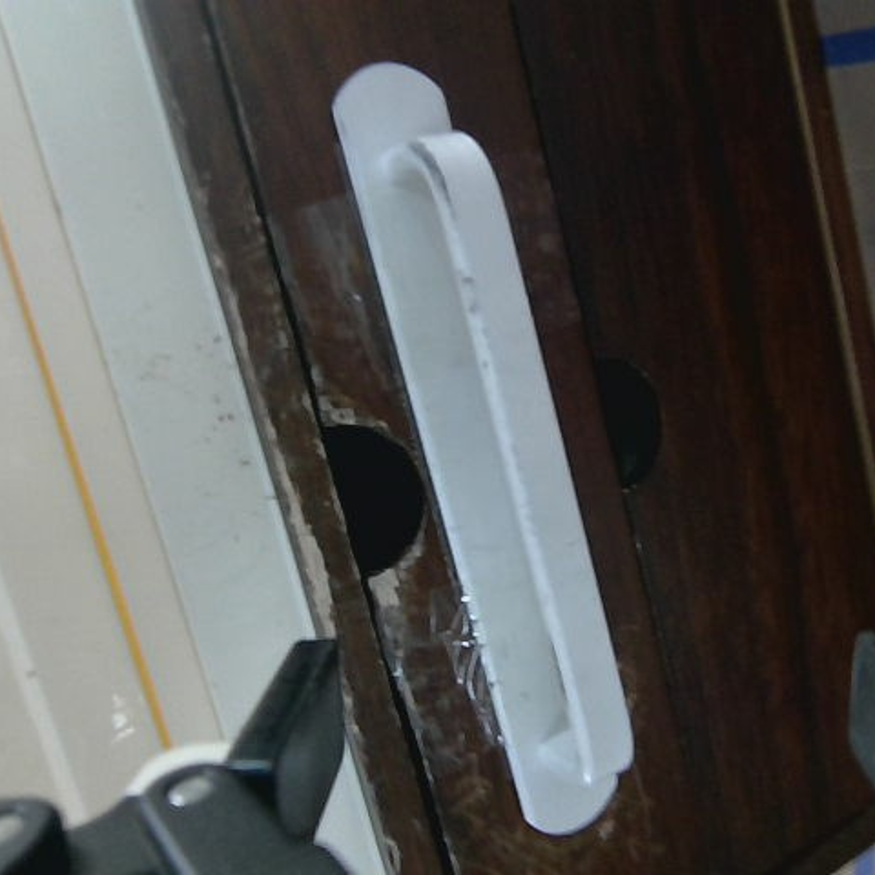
- State whether the long white handle at [420, 174] appears left or right of the gripper. Return JSON.
- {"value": "left"}
- I'd like the distance from the camera to the long white handle at [420, 174]. (in cm) Return JSON.
- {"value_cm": 17.3}
